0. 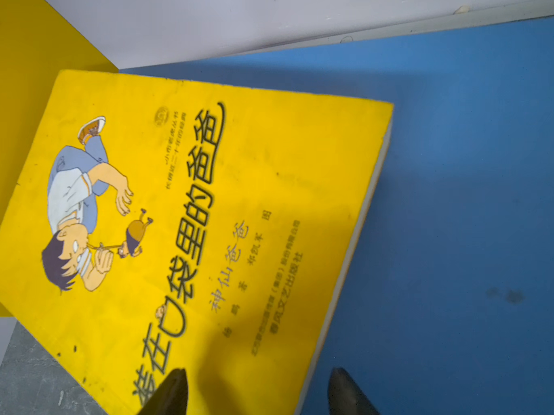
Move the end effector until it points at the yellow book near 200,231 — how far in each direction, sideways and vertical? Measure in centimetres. About 2.2 centimeters left and 3.7 centimeters up.
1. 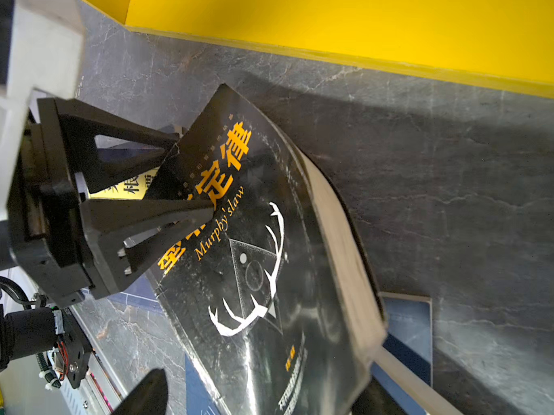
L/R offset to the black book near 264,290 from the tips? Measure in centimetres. 0.6 centimeters right, roughly.
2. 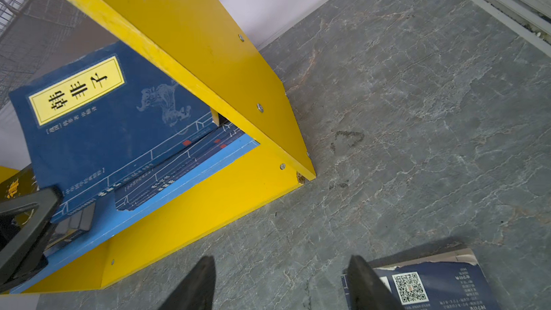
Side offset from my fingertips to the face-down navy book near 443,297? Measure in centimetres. Something like 15.3 centimeters right.
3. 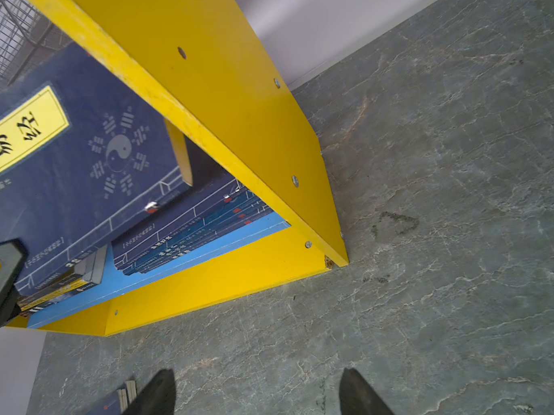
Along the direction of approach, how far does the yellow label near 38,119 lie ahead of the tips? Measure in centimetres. The yellow label near 38,119: 15.2 centimeters.
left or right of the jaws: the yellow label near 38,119 Left, I think.
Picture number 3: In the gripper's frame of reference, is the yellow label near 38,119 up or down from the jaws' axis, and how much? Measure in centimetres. Moving 6.5 centimeters up aligns it.
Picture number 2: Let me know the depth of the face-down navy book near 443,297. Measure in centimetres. Estimated at 21.1 centimeters.
